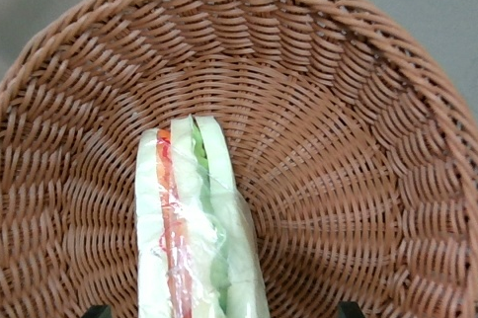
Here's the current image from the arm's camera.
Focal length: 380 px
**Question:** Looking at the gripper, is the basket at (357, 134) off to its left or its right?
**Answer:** right

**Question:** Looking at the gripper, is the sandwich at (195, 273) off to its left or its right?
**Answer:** left

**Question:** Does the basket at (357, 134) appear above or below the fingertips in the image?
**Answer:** above

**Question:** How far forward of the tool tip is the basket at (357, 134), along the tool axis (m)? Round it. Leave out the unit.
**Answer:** 0.08

